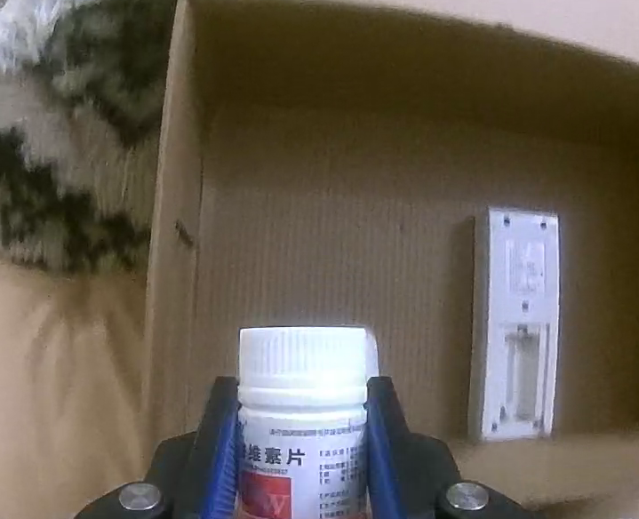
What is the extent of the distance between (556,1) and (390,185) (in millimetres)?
130

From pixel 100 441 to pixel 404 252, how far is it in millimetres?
184

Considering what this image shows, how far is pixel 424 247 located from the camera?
0.953ft

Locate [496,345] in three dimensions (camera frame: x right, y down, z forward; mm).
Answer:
(91, 44, 270)

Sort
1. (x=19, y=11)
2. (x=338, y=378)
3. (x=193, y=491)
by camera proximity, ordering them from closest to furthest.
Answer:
1. (x=193, y=491)
2. (x=338, y=378)
3. (x=19, y=11)

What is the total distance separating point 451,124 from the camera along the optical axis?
29.9cm

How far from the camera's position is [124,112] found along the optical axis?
0.237 meters

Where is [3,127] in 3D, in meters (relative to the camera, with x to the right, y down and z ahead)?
(-0.150, -0.062, 0.225)

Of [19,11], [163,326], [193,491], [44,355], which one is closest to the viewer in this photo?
[193,491]

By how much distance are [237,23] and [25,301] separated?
0.615 feet

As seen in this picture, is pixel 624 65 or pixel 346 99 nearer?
pixel 624 65

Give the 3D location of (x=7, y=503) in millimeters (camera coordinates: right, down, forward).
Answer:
(-157, 125, 226)

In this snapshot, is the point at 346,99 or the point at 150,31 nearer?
the point at 150,31

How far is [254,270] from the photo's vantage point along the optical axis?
278 millimetres

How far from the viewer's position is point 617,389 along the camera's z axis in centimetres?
29.2

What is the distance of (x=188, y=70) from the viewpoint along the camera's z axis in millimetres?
192

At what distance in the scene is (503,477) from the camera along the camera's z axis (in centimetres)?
21.4

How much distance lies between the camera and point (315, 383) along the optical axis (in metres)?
0.104

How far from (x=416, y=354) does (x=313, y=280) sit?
0.066 m

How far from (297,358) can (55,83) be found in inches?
8.07

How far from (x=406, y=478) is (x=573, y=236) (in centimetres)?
26.0

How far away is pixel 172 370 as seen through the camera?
212 mm
